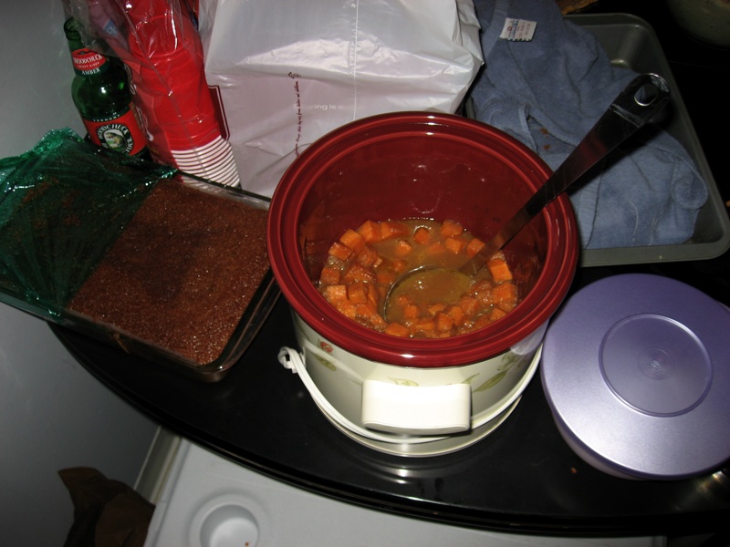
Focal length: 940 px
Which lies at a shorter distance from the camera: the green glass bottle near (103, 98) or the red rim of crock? the red rim of crock
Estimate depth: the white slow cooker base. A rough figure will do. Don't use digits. eighty-nine centimetres
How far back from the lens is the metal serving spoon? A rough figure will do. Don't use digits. seventy-eight centimetres
